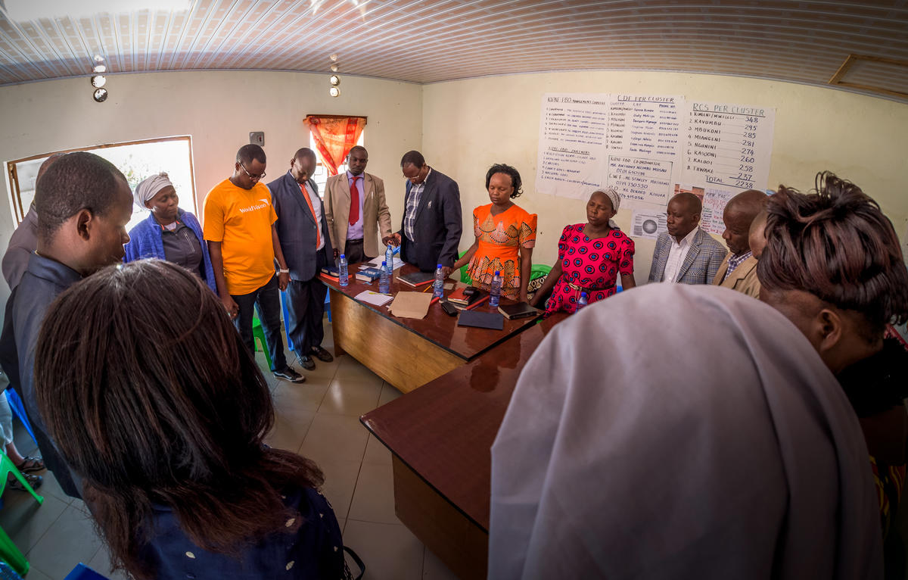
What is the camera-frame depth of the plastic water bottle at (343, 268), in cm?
357.4
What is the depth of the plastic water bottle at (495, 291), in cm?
312.9
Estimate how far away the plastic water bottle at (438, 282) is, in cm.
329.1
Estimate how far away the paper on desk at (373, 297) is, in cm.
327.9
